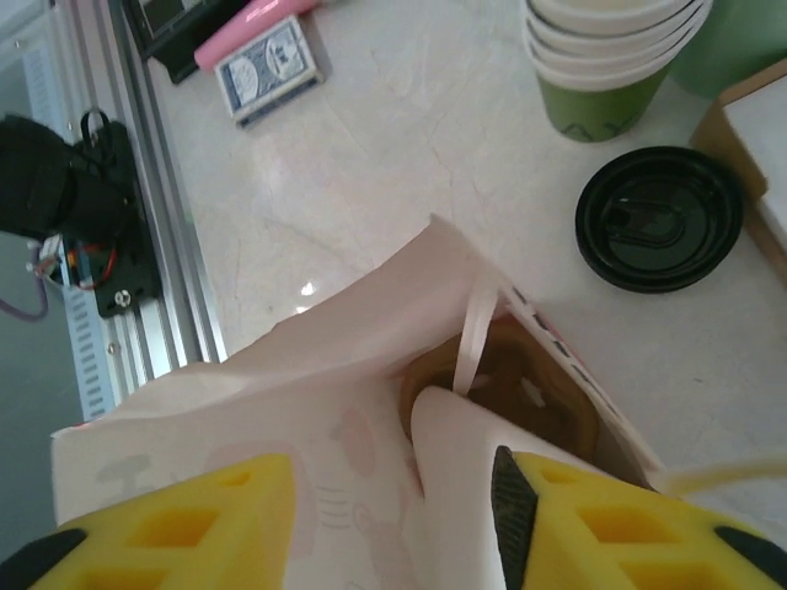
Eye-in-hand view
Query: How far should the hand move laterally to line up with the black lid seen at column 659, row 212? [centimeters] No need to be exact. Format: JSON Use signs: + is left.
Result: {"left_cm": -17}
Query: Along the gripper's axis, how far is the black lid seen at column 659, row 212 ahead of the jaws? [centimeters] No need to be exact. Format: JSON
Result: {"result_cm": 23}
